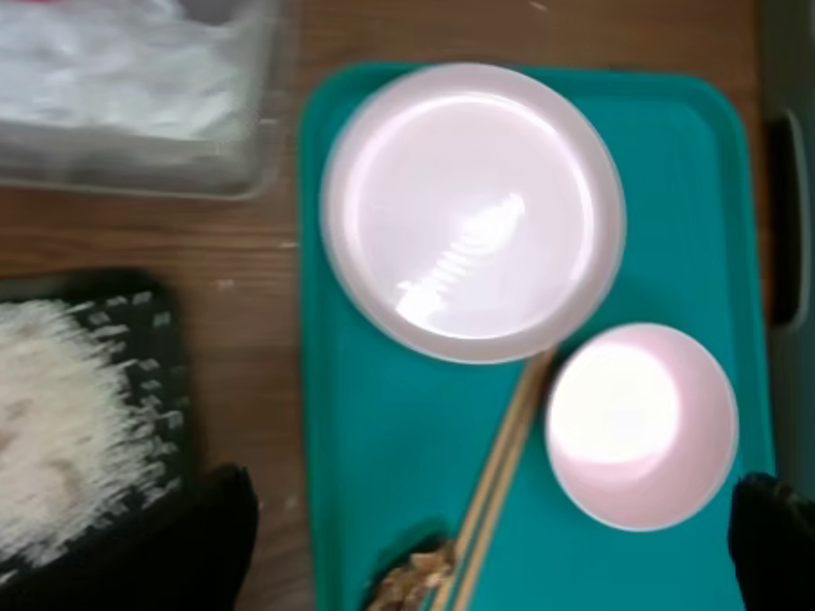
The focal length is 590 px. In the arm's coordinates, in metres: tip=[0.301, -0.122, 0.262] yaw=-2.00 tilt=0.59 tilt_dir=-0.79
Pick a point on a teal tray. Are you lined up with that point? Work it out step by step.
Teal tray: at (404, 410)
Where the gripper would land: (387, 382)
Gap right in the image ≈ 0.011 m
Gap up in the image ≈ -0.016 m
Image right, in the arm's axes = (cos(yaw), sin(yaw)) = (cos(-2.00), sin(-2.00)) = (-0.416, -0.909)
Image up, in the arm's axes = (-sin(yaw), cos(yaw)) = (0.909, -0.416)
Move = gap right × image right + gap up × image up = 0.011 × (-0.416, -0.909) + (-0.016) × (0.909, -0.416) = (-0.019, -0.003) m
New position = tip + move = (0.301, -0.122) + (-0.019, -0.003) = (0.282, -0.125) m
Distance to move = √((-0.019)² + (-0.003)²) = 0.019 m
Lined up (within 0.02 m)? 0.019 < 0.02, so yes
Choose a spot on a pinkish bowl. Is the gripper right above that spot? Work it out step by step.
Pinkish bowl: at (641, 411)
Where the gripper would land: (387, 382)
Gap right in the image ≈ 0.166 m
Gap up in the image ≈ -0.019 m
Image right, in the arm's axes = (cos(yaw), sin(yaw)) = (cos(-2.00), sin(-2.00)) = (-0.416, -0.909)
Image up, in the arm's axes = (-sin(yaw), cos(yaw)) = (0.909, -0.416)
Move = gap right × image right + gap up × image up = 0.166 × (-0.416, -0.909) + (-0.019) × (0.909, -0.416) = (-0.086, -0.143) m
New position = tip + move = (0.301, -0.122) + (-0.086, -0.143) = (0.215, -0.265) m
Distance to move = √((-0.086)² + (-0.143)²) = 0.167 m
Lined up (within 0.02 m)? 0.167 ≥ 0.02, so no
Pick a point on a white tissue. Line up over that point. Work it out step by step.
White tissue: at (94, 60)
Where the gripper would land: (387, 382)
Gap right in the image ≈ -0.161 m
Gap up in the image ≈ 0.172 m
Image right, in the arm's axes = (cos(yaw), sin(yaw)) = (cos(-2.00), sin(-2.00)) = (-0.416, -0.909)
Image up, in the arm's axes = (-sin(yaw), cos(yaw)) = (0.909, -0.416)
Move = gap right × image right + gap up × image up = -0.161 × (-0.416, -0.909) + 0.172 × (0.909, -0.416) = (0.223, 0.075) m
New position = tip + move = (0.301, -0.122) + (0.223, 0.075) = (0.524, -0.047) m
Distance to move = √(0.223² + 0.075²) = 0.235 m
Lined up before moving (within 0.02 m)? 0.235 ≥ 0.02, so no
